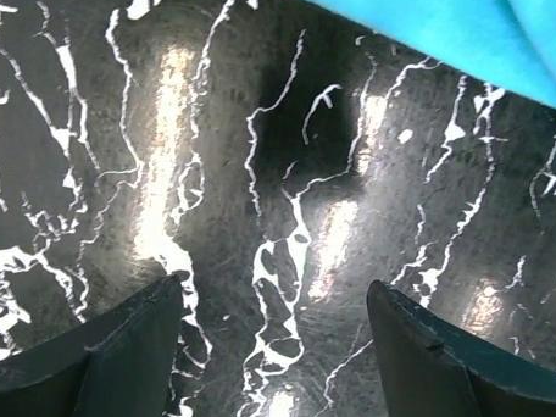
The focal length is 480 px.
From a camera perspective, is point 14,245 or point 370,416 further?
point 370,416

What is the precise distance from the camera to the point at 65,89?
0.20 meters

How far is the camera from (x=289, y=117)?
206mm

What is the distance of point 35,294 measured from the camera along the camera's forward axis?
9.35 inches

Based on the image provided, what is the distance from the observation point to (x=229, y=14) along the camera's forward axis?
0.19 metres

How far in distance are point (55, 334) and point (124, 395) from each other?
6.94 inches

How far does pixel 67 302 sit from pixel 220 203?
0.317 ft

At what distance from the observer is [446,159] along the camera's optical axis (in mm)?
210

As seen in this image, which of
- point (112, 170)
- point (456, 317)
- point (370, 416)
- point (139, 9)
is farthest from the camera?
point (370, 416)

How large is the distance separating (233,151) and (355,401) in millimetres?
151

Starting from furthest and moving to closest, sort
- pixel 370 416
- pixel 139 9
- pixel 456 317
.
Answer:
pixel 370 416
pixel 456 317
pixel 139 9

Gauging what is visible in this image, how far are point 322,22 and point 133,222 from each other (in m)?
0.12

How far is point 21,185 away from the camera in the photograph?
21.9 cm

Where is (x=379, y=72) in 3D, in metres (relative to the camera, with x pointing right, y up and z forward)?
(0.042, 0.056, 0.199)

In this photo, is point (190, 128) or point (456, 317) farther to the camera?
point (456, 317)

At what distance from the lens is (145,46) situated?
19.8 cm

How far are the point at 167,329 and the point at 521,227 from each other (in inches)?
6.74

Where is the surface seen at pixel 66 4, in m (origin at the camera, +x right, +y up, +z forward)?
(-0.085, 0.082, 0.193)

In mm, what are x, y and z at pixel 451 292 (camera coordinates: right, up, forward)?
(86, -41, 231)

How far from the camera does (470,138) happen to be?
206 millimetres

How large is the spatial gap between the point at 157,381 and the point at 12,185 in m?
0.15

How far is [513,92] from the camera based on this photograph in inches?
7.84

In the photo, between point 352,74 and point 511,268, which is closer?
point 352,74
